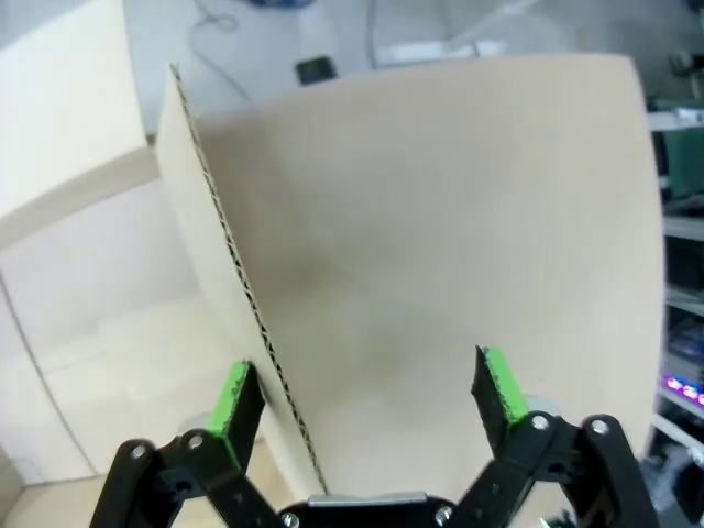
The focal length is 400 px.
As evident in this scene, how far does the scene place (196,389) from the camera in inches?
12.64

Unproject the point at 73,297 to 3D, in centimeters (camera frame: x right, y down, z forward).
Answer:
(-24.3, 2.1, 28.7)

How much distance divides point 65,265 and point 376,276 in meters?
0.272

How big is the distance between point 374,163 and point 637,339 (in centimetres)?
39.8

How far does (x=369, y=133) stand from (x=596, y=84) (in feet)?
0.883

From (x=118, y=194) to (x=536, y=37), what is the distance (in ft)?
4.976

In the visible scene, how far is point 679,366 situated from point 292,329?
1713 millimetres

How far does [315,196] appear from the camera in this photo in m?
0.314

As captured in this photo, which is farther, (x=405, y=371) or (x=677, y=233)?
(x=677, y=233)

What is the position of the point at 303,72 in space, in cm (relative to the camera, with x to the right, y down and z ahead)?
(-15.6, -62.9, 113.3)

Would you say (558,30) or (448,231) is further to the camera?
(558,30)

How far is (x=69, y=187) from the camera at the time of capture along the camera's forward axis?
0.190 metres

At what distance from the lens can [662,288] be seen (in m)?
0.411

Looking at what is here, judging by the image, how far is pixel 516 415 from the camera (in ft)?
0.334

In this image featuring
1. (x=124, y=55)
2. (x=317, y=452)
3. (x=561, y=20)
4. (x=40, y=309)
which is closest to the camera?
(x=124, y=55)

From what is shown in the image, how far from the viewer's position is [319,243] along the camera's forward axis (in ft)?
1.057

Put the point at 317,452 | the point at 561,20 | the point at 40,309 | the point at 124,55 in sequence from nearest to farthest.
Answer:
the point at 124,55 < the point at 40,309 < the point at 317,452 < the point at 561,20

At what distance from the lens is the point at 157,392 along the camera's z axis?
31.5 centimetres

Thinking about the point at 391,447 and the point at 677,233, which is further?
the point at 677,233

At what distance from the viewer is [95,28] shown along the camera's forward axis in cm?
17.1

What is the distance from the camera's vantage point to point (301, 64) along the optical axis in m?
1.123

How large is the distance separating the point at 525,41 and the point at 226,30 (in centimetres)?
104.7

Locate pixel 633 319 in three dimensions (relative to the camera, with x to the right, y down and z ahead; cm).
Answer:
(34.5, 5.7, 40.6)
